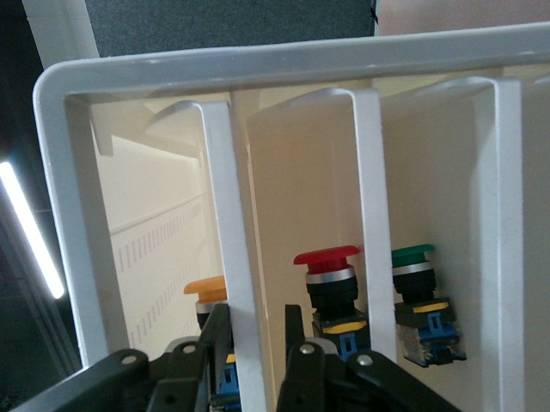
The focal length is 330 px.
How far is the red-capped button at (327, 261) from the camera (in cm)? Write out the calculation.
True span ~ 1.3 cm
Opposite edges: (325, 249), (329, 272)
Apparent span = sqrt((329 - 325)**2 + (272 - 249)**2) = 23 px
Depth = focal length * true span / apparent span = 330 * 1.3 / 23 = 18.7 cm
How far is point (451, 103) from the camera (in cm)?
18.7
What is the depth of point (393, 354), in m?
0.16
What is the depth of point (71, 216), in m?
0.14
